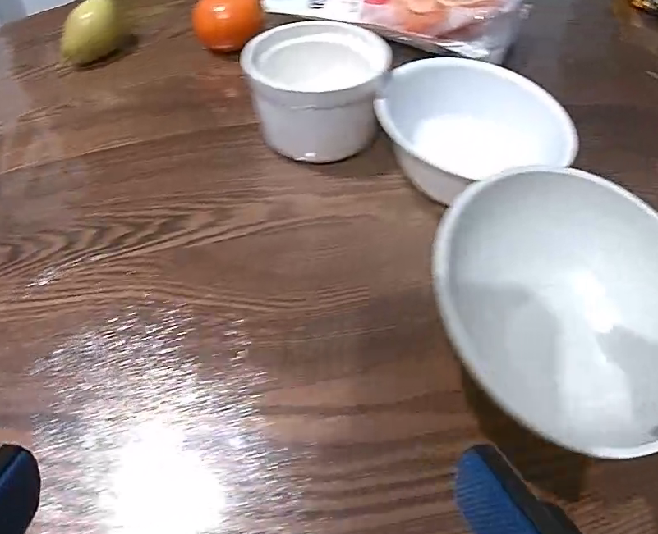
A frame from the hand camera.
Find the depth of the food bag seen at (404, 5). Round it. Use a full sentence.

From the viewpoint of this photo, the food bag seen at (404, 5) is 14 inches away.

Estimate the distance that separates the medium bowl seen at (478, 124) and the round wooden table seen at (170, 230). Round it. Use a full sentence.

distance from the medium bowl seen at (478, 124) to the round wooden table seen at (170, 230) is roughly 8 inches

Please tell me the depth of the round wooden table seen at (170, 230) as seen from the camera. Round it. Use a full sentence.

Seen from the camera, the round wooden table seen at (170, 230) lies at a depth of 11 inches.

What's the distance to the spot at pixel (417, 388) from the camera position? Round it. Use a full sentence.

The spot at pixel (417, 388) appears at a camera distance of 9 inches.

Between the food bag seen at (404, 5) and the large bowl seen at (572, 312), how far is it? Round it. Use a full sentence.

The actual distance between the large bowl seen at (572, 312) and the food bag seen at (404, 5) is close to 11 inches.

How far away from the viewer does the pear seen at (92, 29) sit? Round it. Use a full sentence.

The pear seen at (92, 29) appears at a camera distance of 15 inches.

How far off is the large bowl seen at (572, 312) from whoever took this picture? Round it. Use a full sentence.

The large bowl seen at (572, 312) has a depth from the camera of 9 inches.

